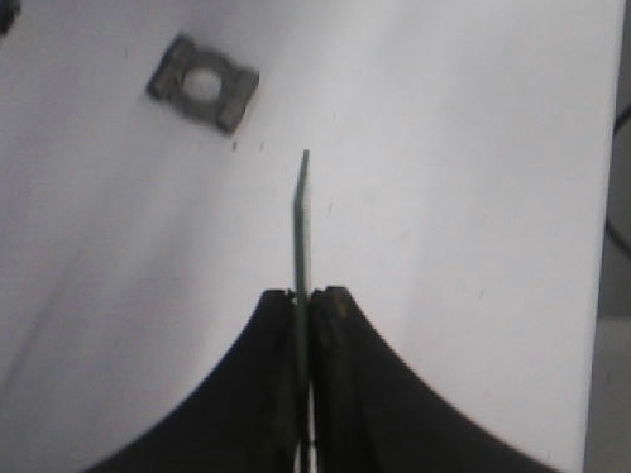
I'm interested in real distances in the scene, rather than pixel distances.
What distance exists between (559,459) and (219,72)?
0.867ft

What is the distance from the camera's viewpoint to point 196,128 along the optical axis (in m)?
0.338

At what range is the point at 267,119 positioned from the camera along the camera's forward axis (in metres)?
0.348

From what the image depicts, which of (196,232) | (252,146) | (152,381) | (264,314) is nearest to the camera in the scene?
(264,314)

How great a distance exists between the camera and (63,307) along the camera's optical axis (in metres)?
0.292

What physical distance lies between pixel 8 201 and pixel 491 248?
0.251 m

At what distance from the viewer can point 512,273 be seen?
338 mm

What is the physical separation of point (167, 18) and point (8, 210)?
0.145m

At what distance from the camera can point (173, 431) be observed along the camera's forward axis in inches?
2.78

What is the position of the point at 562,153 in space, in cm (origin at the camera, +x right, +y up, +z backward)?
(14.7, 5.0, -37.2)

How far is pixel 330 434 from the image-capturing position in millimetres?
91

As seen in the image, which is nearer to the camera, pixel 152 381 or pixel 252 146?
pixel 152 381

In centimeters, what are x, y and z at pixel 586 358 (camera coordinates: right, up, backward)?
(13.8, -6.2, -32.9)

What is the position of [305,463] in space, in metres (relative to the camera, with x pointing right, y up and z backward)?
(-0.002, -0.037, -0.106)

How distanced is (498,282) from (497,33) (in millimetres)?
170

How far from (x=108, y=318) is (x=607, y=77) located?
335 millimetres

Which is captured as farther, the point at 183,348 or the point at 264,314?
the point at 183,348

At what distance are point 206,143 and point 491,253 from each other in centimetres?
16.6

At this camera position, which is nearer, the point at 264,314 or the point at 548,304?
the point at 264,314

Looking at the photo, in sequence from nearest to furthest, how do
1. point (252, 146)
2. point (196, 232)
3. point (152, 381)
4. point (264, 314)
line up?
point (264, 314) → point (152, 381) → point (196, 232) → point (252, 146)

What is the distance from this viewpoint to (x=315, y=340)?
106 mm

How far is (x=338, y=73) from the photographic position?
0.368 m

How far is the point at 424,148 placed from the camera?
0.358m
